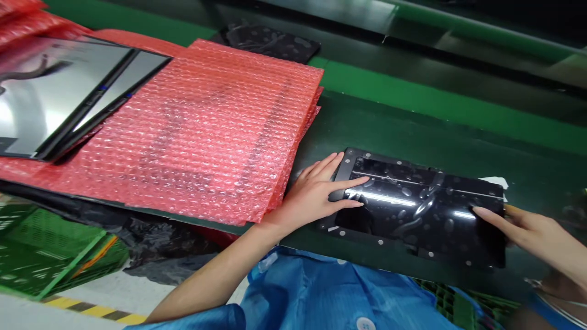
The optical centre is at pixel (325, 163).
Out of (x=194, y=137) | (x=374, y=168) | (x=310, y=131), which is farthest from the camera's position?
(x=310, y=131)

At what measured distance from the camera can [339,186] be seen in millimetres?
225

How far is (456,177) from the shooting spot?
0.253 meters

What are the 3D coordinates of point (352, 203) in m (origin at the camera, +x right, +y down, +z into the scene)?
(0.041, 0.080, 0.232)

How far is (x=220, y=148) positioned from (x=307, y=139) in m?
0.153

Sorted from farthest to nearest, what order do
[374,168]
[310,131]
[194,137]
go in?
[310,131], [374,168], [194,137]

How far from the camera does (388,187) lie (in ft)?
0.823

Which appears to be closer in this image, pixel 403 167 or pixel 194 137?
pixel 194 137

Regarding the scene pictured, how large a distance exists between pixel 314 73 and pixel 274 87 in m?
0.070

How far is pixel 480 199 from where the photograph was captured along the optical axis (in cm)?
23.8

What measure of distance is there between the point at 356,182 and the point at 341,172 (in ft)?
0.112

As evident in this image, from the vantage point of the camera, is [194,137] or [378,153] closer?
[194,137]

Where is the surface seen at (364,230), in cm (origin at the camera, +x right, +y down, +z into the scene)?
(6.0, 13.4, 23.1)

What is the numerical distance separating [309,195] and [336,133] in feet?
0.554

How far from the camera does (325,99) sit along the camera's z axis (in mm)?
327

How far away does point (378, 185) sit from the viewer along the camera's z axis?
9.93 inches

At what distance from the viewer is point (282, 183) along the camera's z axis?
187 mm

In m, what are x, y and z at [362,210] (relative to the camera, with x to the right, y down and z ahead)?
(0.057, 0.096, 0.235)

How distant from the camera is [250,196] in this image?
0.156 metres

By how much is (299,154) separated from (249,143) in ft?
0.367

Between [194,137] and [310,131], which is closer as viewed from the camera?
[194,137]

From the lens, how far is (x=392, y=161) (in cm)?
27.7

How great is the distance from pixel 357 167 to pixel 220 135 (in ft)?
0.671
